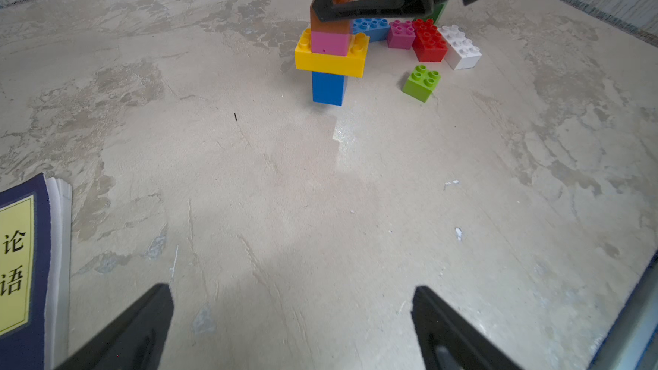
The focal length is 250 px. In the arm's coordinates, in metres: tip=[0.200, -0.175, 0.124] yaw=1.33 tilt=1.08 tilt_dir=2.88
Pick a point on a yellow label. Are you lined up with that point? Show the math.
Yellow label: at (12, 269)
Where the gripper would land if lowered straight down: (289, 319)
Gap right in the picture ~ -0.200 m
Gap up in the picture ~ 0.029 m
Picture right, in the arm's axes = (cos(yaw), sin(yaw)) = (cos(1.33), sin(1.33)) = (0.238, 0.971)
Picture up, in the arm's axes = (-sin(yaw), cos(yaw)) = (-0.971, 0.238)
Move = gap right * picture right + gap up * picture up = -0.200 * (0.238, 0.971) + 0.029 * (-0.971, 0.238) = (-0.076, -0.187) m
Target = tip + move = (0.200, -0.175) + (-0.076, -0.187) = (0.124, -0.362) m
Distance to move = sqrt((-0.076)**2 + (-0.187)**2) = 0.202 m
Lined up (within 0.02 m)? 0.202 >= 0.02, so no
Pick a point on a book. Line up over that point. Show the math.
Book: at (9, 234)
Where the gripper would land if lowered straight down: (289, 319)
Gap right in the picture ~ -0.215 m
Gap up in the picture ~ 0.052 m
Picture right, in the arm's axes = (cos(yaw), sin(yaw)) = (cos(1.33), sin(1.33)) = (0.238, 0.971)
Picture up, in the arm's axes = (-sin(yaw), cos(yaw)) = (-0.971, 0.238)
Move = gap right * picture right + gap up * picture up = -0.215 * (0.238, 0.971) + 0.052 * (-0.971, 0.238) = (-0.102, -0.196) m
Target = tip + move = (0.200, -0.175) + (-0.102, -0.196) = (0.098, -0.371) m
Distance to move = sqrt((-0.102)**2 + (-0.196)**2) = 0.221 m
Already lined up (within 0.02 m)? 0.221 >= 0.02, so no
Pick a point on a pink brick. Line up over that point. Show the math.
Pink brick: at (330, 43)
Where the gripper would land if lowered straight down: (289, 319)
Gap right in the picture ~ 0.033 m
Gap up in the picture ~ 0.187 m
Picture right, in the arm's axes = (cos(yaw), sin(yaw)) = (cos(1.33), sin(1.33)) = (0.238, 0.971)
Picture up, in the arm's axes = (-sin(yaw), cos(yaw)) = (-0.971, 0.238)
Move = gap right * picture right + gap up * picture up = 0.033 * (0.238, 0.971) + 0.187 * (-0.971, 0.238) = (-0.174, 0.077) m
Target = tip + move = (0.200, -0.175) + (-0.174, 0.077) = (0.026, -0.098) m
Distance to move = sqrt((-0.174)**2 + 0.077**2) = 0.190 m
Already lined up (within 0.02 m)? 0.190 >= 0.02, so no
